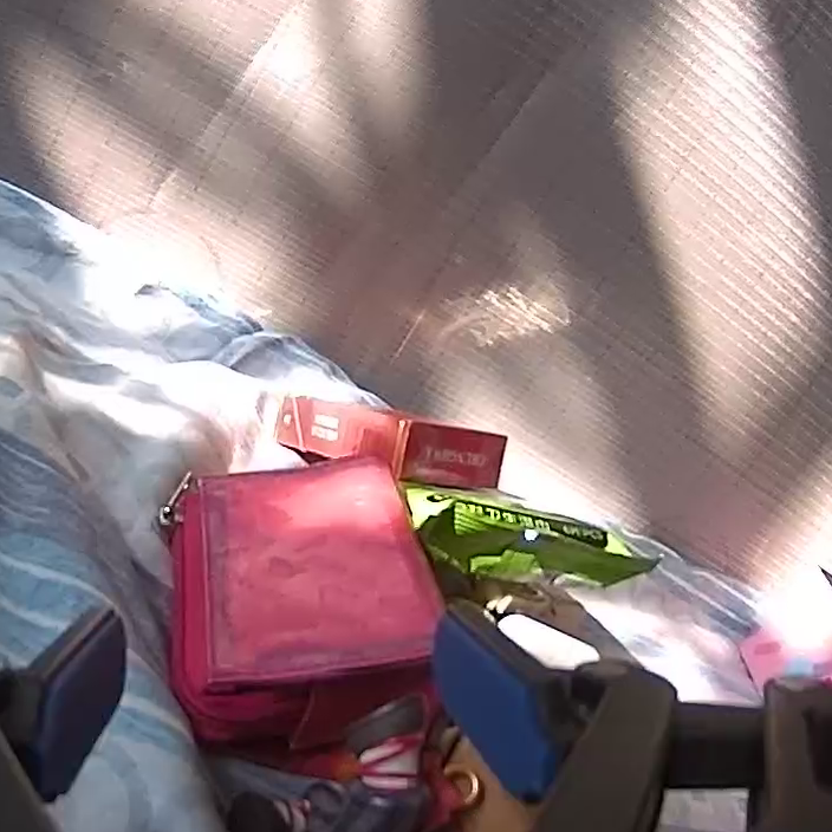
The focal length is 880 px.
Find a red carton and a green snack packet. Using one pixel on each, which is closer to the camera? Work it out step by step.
Red carton: pixel (420, 448), depth: about 32.8 cm
Green snack packet: pixel (479, 534), depth: about 27.1 cm
Compare the depths: 27.1 < 32.8
Closer to the camera: green snack packet
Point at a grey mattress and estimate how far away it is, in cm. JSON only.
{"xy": [636, 27], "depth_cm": 37.2}
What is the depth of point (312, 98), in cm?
39.9
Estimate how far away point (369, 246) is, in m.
0.43
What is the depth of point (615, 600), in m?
0.44
